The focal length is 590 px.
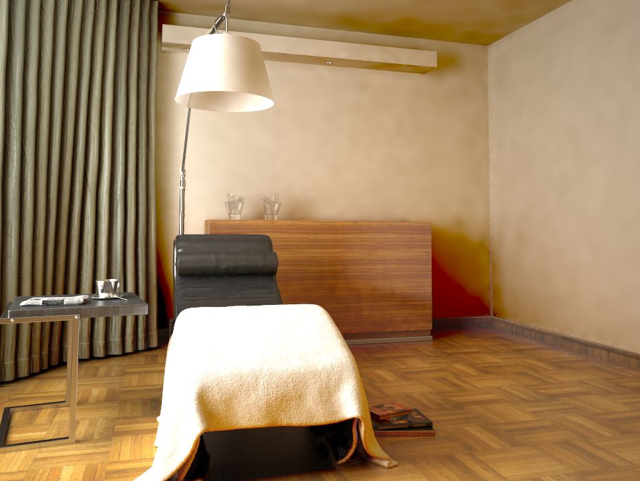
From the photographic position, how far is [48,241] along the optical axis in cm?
345

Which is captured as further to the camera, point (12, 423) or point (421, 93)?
point (421, 93)

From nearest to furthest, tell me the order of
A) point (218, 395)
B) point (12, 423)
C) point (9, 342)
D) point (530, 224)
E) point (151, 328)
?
point (218, 395), point (12, 423), point (9, 342), point (151, 328), point (530, 224)

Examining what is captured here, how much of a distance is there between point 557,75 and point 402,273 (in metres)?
1.86

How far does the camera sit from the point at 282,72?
458 centimetres

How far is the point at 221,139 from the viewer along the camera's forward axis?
4464 mm

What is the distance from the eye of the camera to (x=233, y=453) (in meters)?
2.26

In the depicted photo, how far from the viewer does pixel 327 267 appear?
426 centimetres

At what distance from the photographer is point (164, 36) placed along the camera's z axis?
4.10 meters

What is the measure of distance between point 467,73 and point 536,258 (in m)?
1.72

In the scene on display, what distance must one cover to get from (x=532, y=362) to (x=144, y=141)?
2.96m

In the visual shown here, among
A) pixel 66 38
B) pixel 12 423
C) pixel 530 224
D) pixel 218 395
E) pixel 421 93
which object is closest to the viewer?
pixel 218 395

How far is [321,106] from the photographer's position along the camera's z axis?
4677 mm

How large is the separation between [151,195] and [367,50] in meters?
2.00

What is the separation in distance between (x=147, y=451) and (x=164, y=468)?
39 centimetres

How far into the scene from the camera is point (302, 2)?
413cm

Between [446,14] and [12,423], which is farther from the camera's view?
[446,14]

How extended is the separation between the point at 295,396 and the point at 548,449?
1.03m

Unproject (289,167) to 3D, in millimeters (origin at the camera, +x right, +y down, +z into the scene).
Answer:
(-242, -582, 4617)

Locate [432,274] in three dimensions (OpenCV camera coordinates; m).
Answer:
(0.95, 0.28, 4.97)

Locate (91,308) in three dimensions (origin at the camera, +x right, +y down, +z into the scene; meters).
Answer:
(-0.92, 0.27, 2.40)

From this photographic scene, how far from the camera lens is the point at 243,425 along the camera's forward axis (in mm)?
1968

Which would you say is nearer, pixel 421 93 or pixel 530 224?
pixel 530 224
